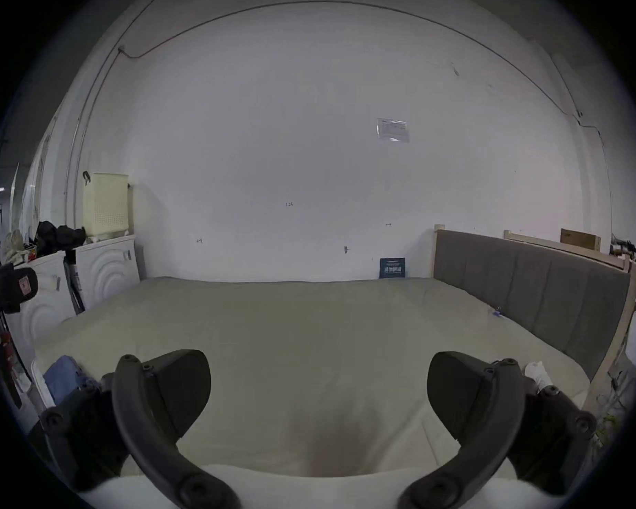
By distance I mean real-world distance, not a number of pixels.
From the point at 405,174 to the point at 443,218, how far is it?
40.9 cm

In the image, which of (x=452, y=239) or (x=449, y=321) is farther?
(x=452, y=239)

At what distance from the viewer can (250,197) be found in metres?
1.122

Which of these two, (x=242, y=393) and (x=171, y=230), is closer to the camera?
(x=242, y=393)

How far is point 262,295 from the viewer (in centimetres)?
93.1

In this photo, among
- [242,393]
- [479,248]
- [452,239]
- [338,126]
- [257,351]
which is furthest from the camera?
[338,126]

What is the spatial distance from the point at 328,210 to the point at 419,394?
101.5cm

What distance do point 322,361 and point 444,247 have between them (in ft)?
3.171

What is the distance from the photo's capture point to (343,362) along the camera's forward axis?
456 millimetres

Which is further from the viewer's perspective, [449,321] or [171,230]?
[171,230]

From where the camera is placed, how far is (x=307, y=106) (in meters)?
1.017

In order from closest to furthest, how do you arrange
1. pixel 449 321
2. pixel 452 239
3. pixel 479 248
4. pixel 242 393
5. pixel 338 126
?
pixel 242 393 → pixel 449 321 → pixel 479 248 → pixel 452 239 → pixel 338 126

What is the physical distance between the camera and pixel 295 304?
83.3 cm

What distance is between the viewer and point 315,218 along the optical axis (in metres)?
1.150

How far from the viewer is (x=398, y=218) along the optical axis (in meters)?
1.155

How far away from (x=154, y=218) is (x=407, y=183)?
1822 millimetres

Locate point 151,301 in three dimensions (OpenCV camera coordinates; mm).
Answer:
(-852, 234, 745)

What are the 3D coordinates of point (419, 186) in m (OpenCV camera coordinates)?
(0.663, -0.446, 1.117)

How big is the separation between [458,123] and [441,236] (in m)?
0.964

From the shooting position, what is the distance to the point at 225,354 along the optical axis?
468 mm

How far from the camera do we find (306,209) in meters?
1.141

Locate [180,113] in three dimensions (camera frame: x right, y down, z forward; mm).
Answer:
(-1046, -1069, 982)

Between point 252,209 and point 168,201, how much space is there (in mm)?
691
